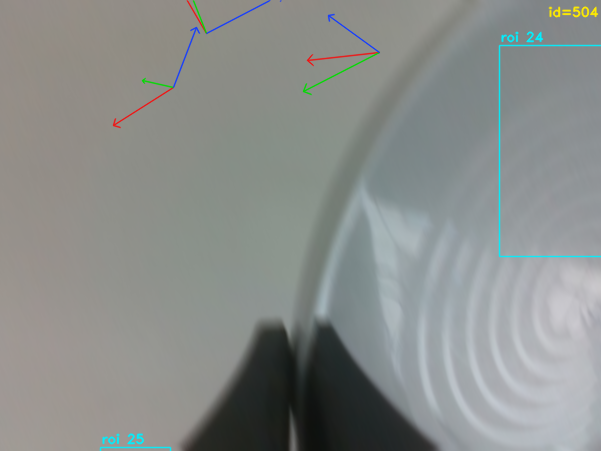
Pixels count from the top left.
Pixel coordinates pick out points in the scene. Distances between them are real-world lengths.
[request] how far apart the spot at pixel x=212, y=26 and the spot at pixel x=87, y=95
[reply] 5.8 cm
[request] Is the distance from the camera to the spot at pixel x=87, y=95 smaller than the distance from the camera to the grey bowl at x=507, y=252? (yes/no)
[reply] No
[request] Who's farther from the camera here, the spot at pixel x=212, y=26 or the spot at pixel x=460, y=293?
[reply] The spot at pixel x=212, y=26
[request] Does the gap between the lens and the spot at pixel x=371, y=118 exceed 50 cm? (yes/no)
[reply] No
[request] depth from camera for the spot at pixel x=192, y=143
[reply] 23.7 cm
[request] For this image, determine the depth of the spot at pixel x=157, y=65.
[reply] 23.1 cm
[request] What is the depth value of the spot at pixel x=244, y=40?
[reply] 23.4 cm
